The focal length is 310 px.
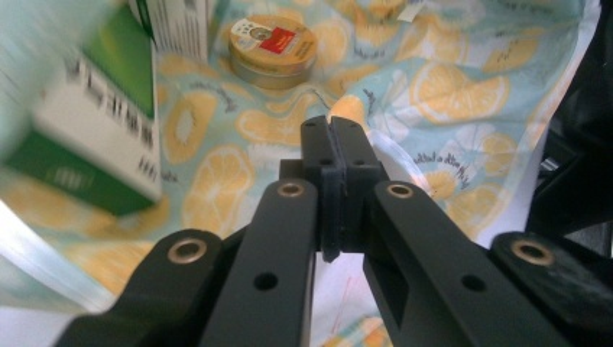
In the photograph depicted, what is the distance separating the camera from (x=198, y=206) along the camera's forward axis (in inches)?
8.62

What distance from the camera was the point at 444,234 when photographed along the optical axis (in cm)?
6.5

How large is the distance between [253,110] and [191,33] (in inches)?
3.33

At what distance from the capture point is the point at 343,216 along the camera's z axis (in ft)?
0.303

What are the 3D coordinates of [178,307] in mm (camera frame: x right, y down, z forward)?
(-20, 21, 49)

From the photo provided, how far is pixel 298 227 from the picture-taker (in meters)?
0.067

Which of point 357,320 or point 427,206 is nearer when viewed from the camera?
point 427,206

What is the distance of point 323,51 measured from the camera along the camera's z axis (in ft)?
0.998

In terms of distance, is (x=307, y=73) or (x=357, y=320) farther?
(x=307, y=73)

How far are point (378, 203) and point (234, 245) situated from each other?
36 mm

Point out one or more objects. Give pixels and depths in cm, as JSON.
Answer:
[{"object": "round gold tin", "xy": [272, 48], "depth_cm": 27.7}]

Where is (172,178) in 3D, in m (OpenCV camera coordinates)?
(-0.097, 0.003, 0.226)

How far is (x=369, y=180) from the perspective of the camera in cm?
9.0

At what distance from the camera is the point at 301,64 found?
0.277 metres

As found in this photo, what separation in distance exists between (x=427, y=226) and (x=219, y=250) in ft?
0.145

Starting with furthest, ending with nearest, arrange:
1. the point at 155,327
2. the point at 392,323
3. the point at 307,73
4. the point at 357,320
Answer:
the point at 307,73 > the point at 357,320 > the point at 392,323 > the point at 155,327

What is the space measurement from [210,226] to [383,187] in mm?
158

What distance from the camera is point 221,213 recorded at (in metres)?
0.217
